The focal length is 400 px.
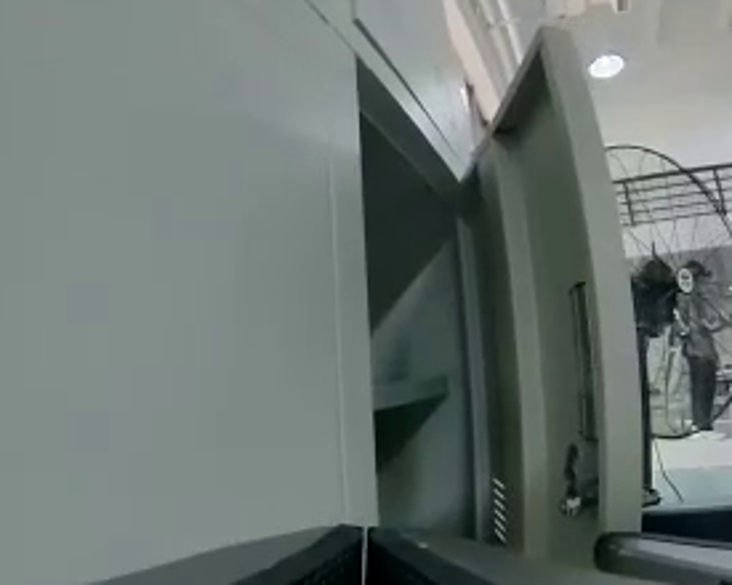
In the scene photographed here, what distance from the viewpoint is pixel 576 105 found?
0.204 metres

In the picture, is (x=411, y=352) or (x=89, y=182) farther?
(x=411, y=352)

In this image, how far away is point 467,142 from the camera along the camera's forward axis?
1.584 ft

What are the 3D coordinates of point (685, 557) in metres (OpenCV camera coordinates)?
(0.131, 0.105, 0.116)

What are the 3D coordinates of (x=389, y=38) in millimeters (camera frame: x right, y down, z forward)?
(19, -206, 297)

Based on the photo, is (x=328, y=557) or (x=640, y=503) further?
(x=640, y=503)

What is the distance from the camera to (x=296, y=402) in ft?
0.473

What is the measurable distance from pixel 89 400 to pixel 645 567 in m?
0.208

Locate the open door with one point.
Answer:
(541, 339)

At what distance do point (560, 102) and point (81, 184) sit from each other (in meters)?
0.232

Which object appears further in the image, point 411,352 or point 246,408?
point 411,352

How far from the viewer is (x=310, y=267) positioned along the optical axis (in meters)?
0.165

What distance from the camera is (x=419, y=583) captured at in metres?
0.076

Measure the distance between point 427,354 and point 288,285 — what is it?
0.367 meters

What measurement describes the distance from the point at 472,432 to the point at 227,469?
377 millimetres

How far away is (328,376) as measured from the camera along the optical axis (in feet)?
0.536

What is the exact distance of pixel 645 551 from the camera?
0.427 ft

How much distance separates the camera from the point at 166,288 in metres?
0.105
